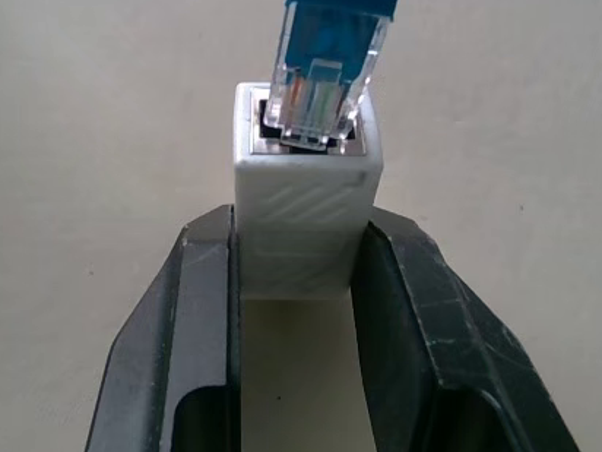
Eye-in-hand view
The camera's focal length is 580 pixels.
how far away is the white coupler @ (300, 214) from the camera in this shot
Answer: 8.4 cm
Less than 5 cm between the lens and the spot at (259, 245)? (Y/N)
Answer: N
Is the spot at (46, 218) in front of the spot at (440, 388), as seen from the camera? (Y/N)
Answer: N
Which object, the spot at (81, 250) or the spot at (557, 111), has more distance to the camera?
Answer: the spot at (557, 111)
